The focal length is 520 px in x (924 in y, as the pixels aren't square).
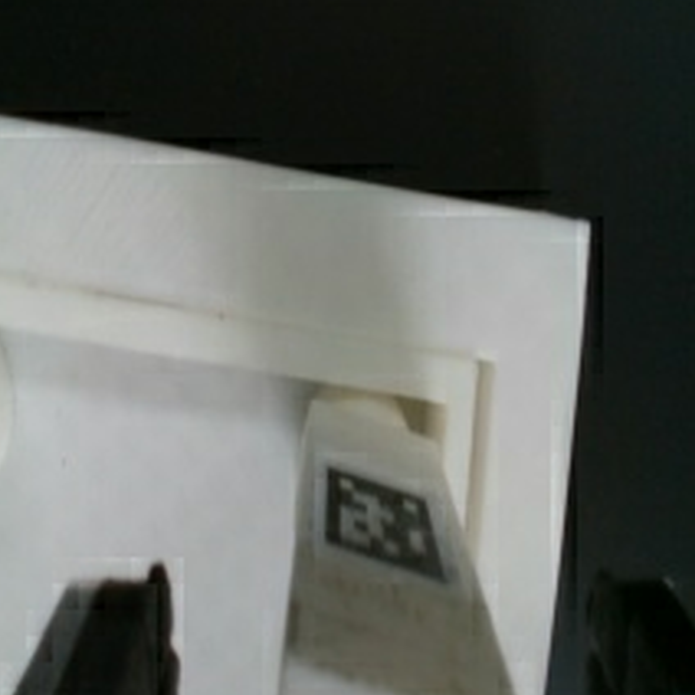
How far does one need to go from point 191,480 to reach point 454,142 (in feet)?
0.304

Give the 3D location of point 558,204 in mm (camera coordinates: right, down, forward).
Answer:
(60, -23, 147)

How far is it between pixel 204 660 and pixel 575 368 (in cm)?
11.4

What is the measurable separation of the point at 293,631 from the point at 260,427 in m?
0.086

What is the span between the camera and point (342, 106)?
142 mm

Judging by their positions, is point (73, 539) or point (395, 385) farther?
point (73, 539)

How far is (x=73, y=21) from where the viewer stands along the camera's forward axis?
0.453ft

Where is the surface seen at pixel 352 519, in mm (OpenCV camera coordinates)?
(1, 17, 89)

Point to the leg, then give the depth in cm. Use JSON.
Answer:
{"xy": [388, 539], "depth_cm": 8.7}

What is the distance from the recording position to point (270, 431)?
0.150 m

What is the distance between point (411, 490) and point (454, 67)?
73 millimetres

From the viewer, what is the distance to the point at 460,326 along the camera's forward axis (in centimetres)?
12.2

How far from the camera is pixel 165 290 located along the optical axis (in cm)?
12.0

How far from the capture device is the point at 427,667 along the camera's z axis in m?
0.066

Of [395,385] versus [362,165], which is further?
[362,165]

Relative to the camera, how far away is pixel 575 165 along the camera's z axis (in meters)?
0.145

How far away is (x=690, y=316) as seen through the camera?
0.151m

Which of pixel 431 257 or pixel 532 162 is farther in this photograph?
pixel 532 162
